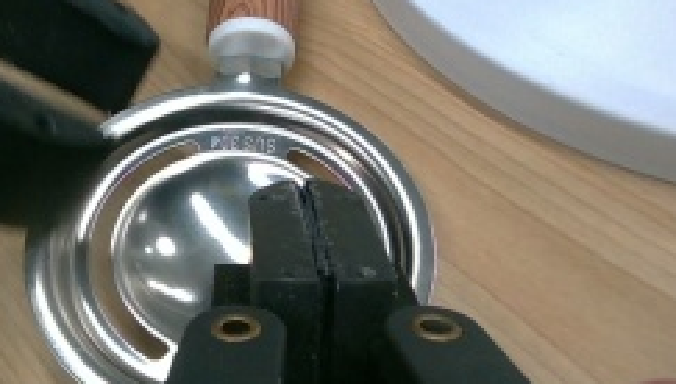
What's the depth of the surface at (588, 357) in this frame in cm? Return JSON.
Answer:
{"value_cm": 10.8}
What's the distance to the surface at (31, 134) from the camera position in cm? Return JSON.
Answer:
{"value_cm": 8.4}
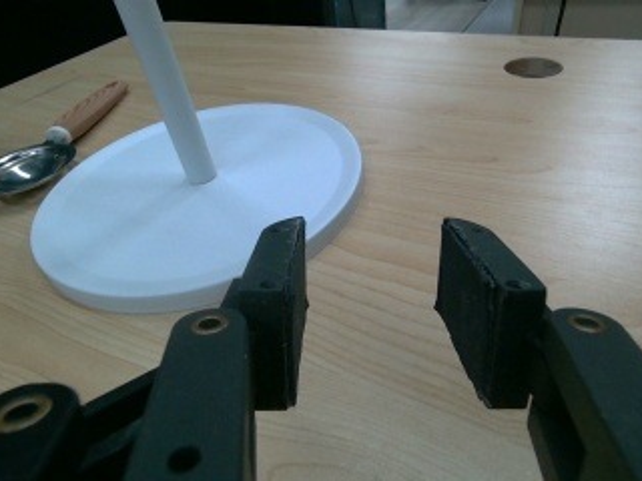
What's the depth of the surface at (508, 359) in this frame in cm? Return JSON.
Answer:
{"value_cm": 7.6}
What's the distance to the surface at (195, 155) from the camera position in cm? Return JSON.
Answer:
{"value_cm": 27.0}
